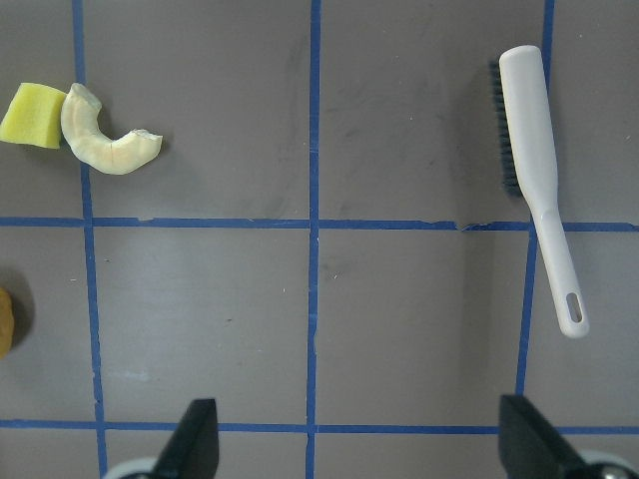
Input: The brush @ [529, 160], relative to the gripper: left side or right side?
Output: Right
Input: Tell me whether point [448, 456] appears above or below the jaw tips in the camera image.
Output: Below
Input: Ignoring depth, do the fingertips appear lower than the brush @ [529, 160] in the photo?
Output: Yes
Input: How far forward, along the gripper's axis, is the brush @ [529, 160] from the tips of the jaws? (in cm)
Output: 28.9 centimeters
